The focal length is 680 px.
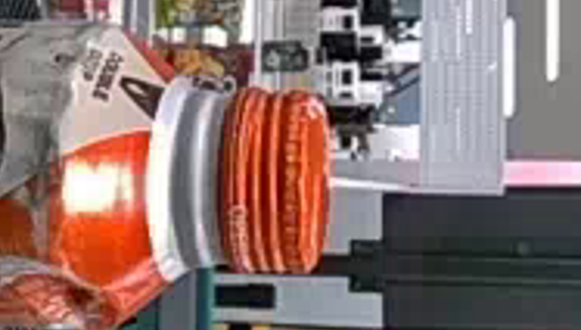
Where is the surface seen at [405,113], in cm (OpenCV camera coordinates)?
(127.7, -57.0, 751.8)

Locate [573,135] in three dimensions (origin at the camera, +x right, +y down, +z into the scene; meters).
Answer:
(2.137, -0.223, 5.094)

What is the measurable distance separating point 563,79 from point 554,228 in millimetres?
4462

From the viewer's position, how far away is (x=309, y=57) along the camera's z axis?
143.3 cm

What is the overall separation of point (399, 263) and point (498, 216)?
25.4 cm

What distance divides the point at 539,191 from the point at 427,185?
0.249 metres

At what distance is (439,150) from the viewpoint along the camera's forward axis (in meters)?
1.585

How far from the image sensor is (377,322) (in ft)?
7.260

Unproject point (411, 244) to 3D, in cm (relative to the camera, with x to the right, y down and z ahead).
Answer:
(26.2, 17.2, 145.8)

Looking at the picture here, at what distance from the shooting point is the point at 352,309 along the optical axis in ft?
7.293

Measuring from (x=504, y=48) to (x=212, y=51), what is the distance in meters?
0.681

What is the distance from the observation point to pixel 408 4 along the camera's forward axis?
7.393m

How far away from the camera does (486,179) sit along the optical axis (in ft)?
5.151

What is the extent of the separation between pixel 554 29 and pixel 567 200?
15.374 feet

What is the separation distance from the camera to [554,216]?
147.0cm

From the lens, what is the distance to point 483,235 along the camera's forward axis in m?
1.454

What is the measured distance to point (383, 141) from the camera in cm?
753.2
